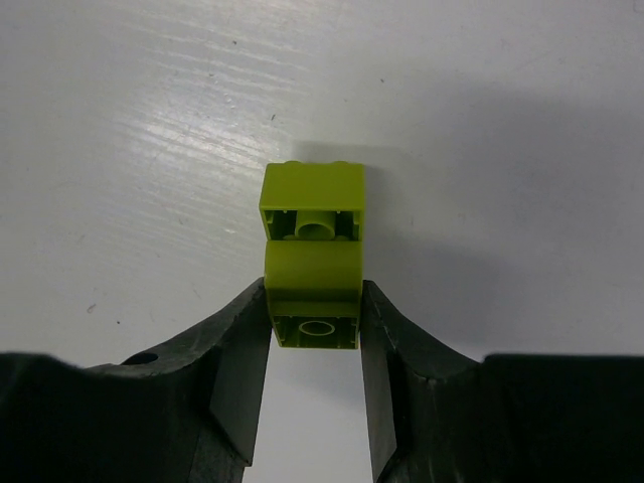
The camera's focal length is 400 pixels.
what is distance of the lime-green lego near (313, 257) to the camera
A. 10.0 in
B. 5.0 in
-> B
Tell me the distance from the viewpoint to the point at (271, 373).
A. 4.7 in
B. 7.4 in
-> B
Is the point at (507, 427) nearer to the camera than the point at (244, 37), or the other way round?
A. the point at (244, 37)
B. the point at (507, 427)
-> B
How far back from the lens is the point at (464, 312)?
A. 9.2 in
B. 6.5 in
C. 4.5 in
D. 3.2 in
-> B
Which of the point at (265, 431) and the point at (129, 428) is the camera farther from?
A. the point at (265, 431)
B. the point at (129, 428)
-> A
